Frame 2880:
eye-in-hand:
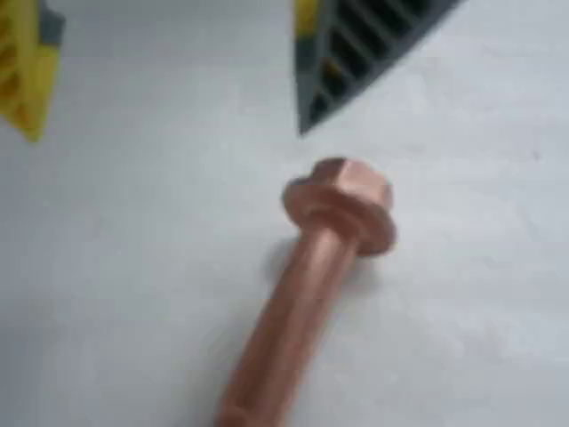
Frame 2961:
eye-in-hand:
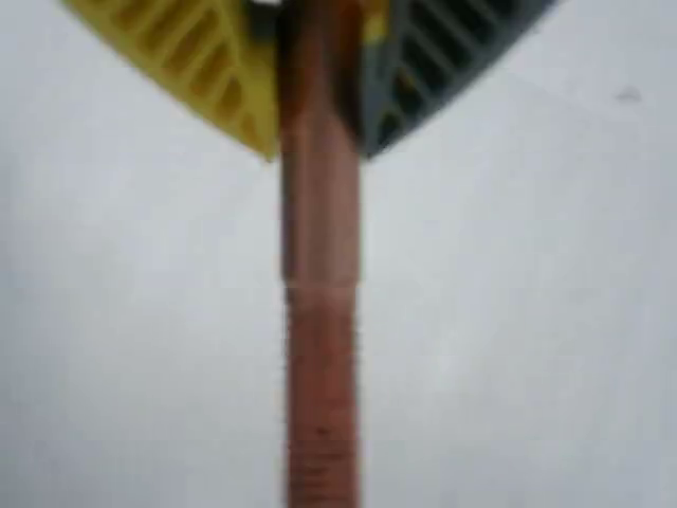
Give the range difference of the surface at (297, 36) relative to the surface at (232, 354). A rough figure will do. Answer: Looks like -176 mm.
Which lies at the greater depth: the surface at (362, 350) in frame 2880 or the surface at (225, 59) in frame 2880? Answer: Looks like the surface at (362, 350) in frame 2880.
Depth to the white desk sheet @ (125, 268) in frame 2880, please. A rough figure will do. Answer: Close to 180 mm.
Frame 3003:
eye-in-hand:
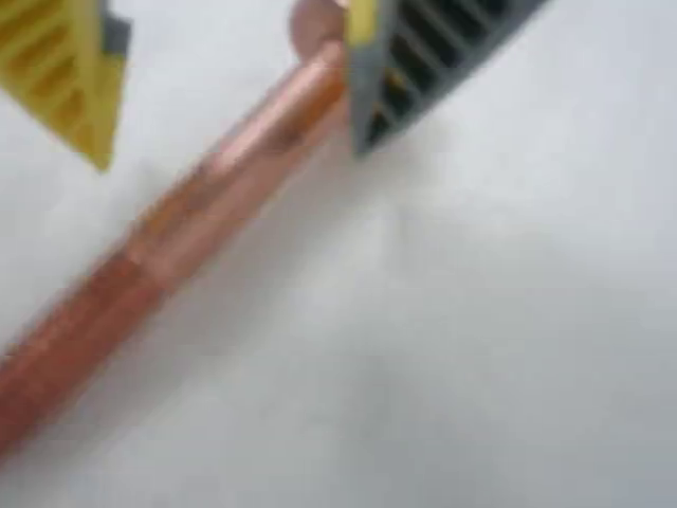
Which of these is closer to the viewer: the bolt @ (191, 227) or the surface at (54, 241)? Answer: The nearer one is the bolt @ (191, 227).
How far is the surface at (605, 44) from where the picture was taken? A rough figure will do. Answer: The camera is 114 mm from the surface at (605, 44).
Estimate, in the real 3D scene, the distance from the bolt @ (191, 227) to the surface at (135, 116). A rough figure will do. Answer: It's about 40 mm.
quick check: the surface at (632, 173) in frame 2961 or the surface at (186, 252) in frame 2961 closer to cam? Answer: It looks like the surface at (632, 173) in frame 2961 is nearer.
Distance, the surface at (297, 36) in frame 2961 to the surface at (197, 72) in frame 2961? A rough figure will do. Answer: They're about 19 mm apart.
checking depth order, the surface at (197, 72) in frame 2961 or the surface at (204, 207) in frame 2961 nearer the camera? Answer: Pretty sure it's the surface at (197, 72) in frame 2961.
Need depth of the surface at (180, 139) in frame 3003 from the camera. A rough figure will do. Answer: 129 mm, roughly.
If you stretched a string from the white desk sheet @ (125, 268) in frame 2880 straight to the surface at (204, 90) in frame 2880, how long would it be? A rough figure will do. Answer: Approximately 88 mm.
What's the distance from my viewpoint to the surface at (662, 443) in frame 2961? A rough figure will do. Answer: Approximately 247 mm.
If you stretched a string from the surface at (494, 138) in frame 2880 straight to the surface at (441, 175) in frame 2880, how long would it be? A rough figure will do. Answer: 23 mm or so.
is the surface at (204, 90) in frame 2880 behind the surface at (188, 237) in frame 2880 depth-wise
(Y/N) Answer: N
